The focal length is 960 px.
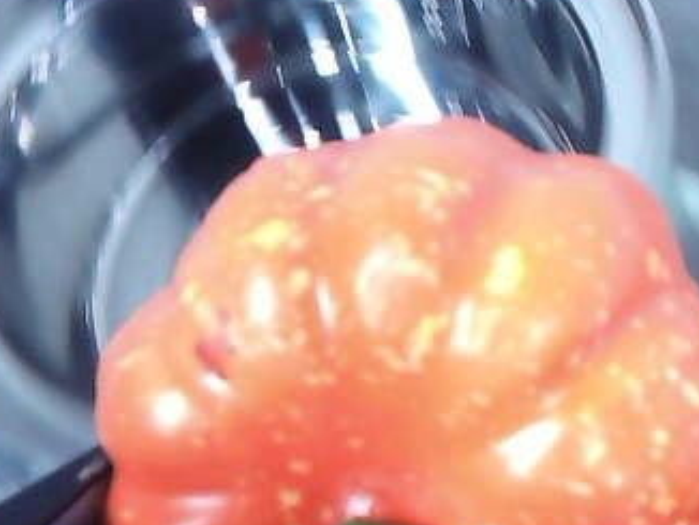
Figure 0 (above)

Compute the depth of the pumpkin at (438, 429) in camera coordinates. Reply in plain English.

Estimated at 9.1 centimeters.

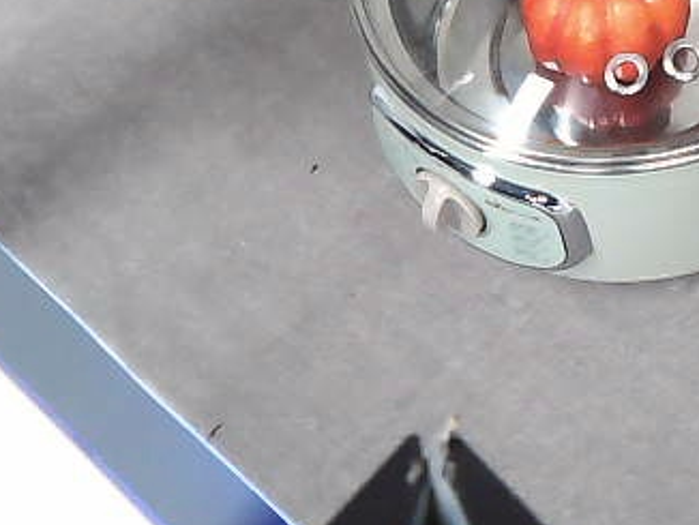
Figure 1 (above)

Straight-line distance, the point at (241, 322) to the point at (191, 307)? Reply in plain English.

About 3.2 centimeters, straight-line.

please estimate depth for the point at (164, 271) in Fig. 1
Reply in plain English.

I'd estimate 56.3 centimeters.

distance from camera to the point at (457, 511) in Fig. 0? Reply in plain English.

That's 9.2 centimeters.

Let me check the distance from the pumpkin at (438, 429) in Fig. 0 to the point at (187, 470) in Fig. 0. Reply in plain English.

~2.6 centimeters

